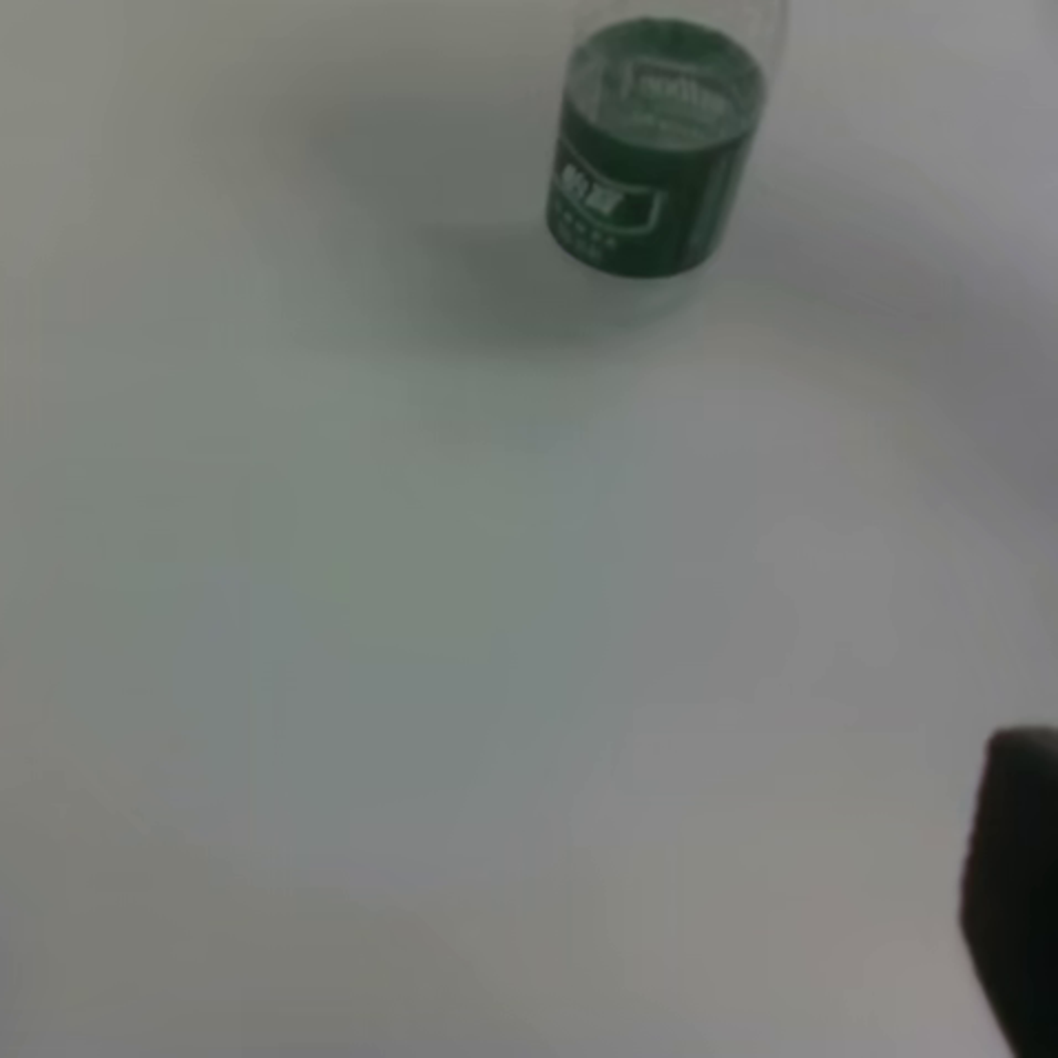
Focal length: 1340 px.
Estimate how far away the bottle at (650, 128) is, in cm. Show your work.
Physical size ≈ 5.4 cm
Endpoints: (561, 115), (751, 143)
Apparent size = sqrt((751 - 561)^2 + (143 - 115)^2) = 192 px
Distance = focal length * physical size / apparent size = 1340 * 5.4 / 192 = 37.7 cm
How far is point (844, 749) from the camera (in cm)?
34.5
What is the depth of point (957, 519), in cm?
39.3
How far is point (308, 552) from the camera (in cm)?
37.9
